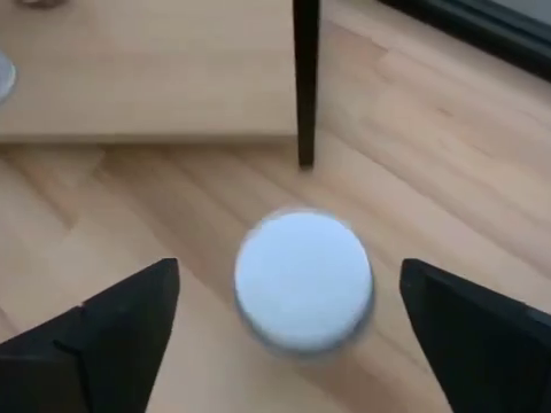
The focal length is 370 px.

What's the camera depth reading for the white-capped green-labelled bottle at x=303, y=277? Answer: 13.7 centimetres
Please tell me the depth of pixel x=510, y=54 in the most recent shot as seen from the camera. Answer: 29.0 centimetres
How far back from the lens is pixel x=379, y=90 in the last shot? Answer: 29.8 centimetres
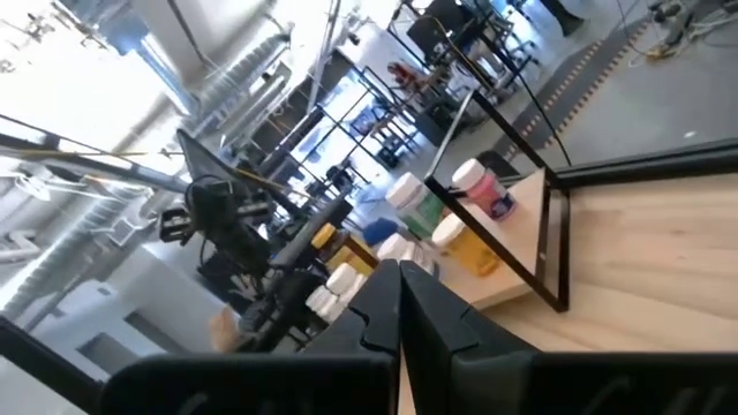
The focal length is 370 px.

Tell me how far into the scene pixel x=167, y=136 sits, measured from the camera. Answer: 420.1 centimetres
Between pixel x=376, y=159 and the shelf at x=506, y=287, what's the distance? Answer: 425.5 centimetres
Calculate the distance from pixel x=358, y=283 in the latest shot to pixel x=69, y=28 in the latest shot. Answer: 313.9 centimetres
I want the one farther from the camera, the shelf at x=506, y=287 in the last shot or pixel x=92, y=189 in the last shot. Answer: pixel x=92, y=189 in the last shot
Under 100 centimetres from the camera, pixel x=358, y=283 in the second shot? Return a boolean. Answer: true
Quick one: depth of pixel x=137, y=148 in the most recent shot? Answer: 406.5 centimetres
